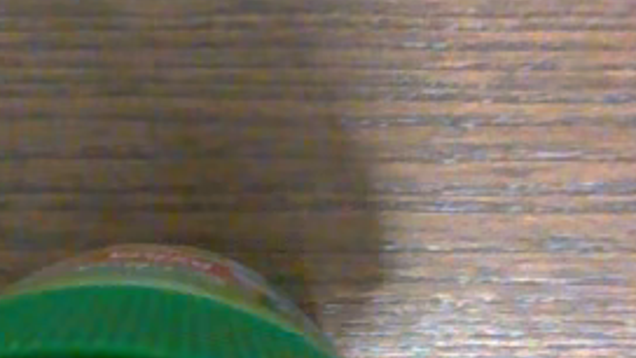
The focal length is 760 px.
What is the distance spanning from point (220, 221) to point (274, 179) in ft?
0.04

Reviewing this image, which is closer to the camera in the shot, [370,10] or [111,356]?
[111,356]

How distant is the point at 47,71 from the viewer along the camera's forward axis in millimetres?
127

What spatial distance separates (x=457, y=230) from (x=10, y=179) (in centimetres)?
7.8

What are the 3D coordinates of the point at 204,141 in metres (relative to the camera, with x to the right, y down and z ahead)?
(-0.020, -0.007, 0.131)

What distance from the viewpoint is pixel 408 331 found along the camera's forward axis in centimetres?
13.7

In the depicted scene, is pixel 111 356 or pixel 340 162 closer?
pixel 111 356

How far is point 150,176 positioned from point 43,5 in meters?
0.04

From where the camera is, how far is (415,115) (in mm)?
138

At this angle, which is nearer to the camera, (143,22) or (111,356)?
(111,356)

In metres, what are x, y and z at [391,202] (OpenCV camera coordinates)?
(0.012, 0.004, 0.137)

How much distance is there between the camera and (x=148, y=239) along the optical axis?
130 millimetres

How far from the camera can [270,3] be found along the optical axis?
0.13 meters

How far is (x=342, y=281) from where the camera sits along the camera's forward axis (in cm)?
13.5

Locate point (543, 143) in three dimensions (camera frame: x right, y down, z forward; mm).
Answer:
(37, -6, 142)

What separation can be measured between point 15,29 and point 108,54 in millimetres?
17

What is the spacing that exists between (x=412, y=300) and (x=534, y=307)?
2.0 centimetres

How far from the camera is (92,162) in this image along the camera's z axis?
12.8 cm

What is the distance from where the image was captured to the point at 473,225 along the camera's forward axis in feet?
0.46

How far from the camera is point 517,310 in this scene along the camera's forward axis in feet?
0.46
